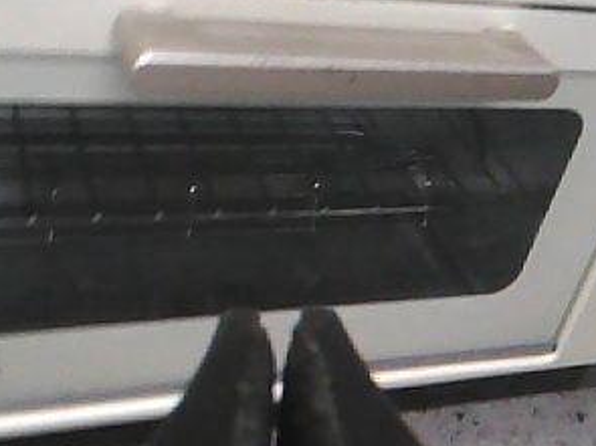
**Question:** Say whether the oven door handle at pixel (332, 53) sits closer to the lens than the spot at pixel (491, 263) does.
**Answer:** Yep

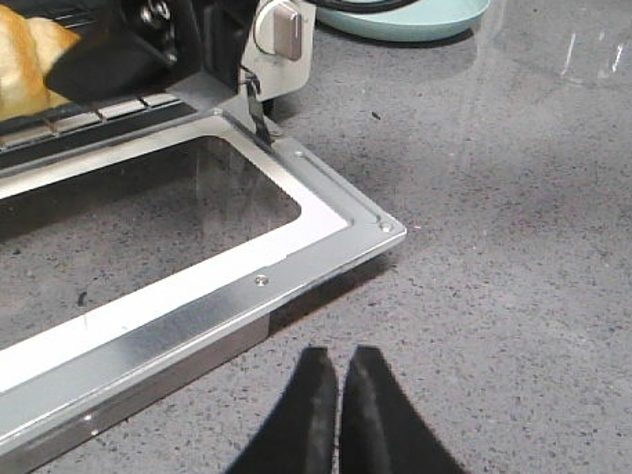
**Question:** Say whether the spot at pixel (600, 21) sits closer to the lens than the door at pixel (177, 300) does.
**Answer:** Nope

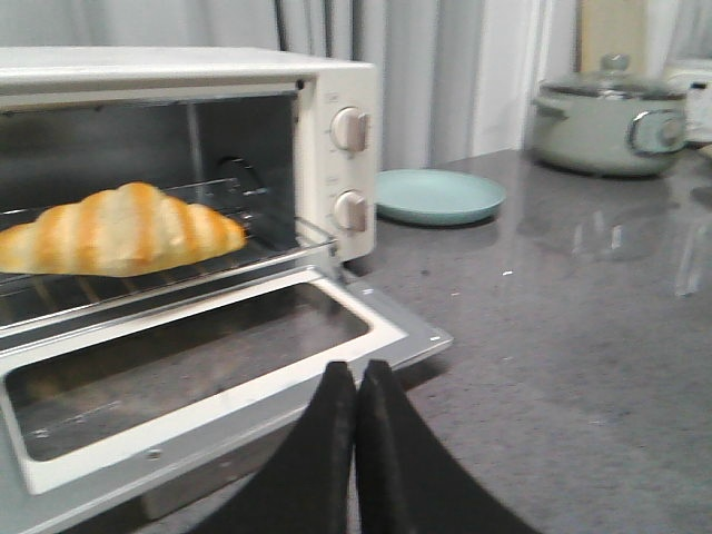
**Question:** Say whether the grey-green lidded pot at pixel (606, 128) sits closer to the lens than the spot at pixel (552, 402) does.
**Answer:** Nope

